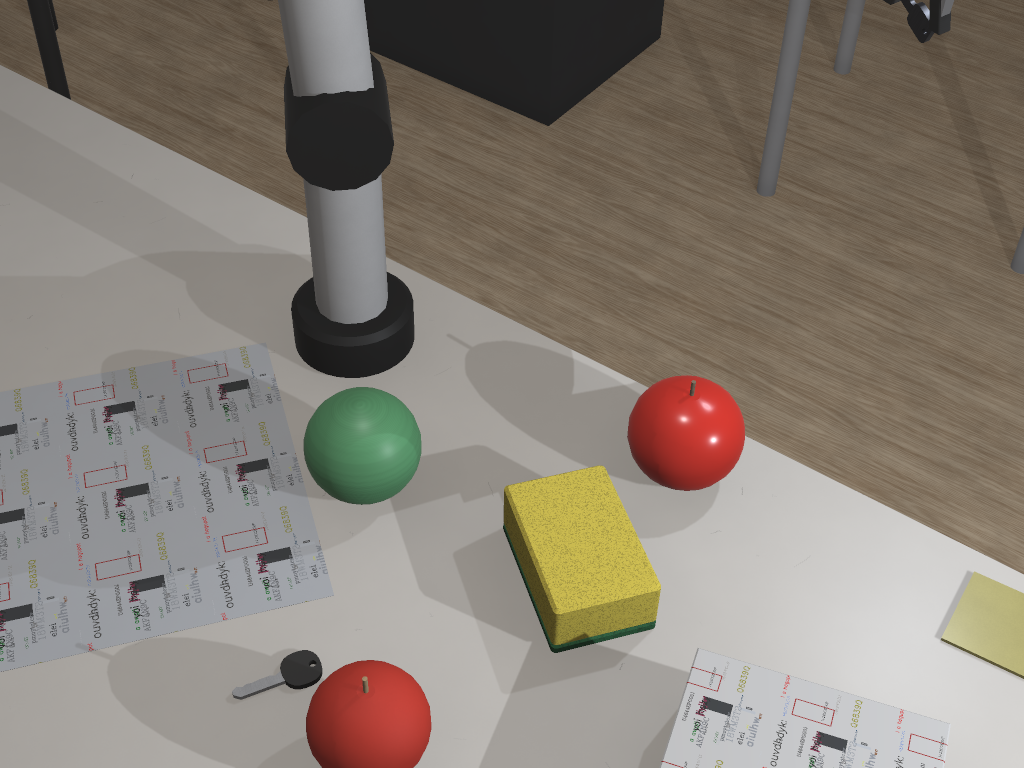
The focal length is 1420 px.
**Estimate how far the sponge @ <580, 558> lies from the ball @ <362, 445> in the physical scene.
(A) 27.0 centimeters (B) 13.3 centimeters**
B

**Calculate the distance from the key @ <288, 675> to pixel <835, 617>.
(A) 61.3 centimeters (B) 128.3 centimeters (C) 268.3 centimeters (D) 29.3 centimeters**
D

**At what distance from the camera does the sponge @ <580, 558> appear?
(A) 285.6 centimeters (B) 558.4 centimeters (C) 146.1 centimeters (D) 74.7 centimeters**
D

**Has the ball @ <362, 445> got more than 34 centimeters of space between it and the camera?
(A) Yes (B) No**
A

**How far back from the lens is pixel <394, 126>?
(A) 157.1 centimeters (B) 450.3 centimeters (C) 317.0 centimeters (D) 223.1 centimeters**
D

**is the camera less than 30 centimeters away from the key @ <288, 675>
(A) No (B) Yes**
A

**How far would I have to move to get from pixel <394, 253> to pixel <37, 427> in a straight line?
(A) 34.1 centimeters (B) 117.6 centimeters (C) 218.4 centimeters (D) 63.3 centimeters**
B

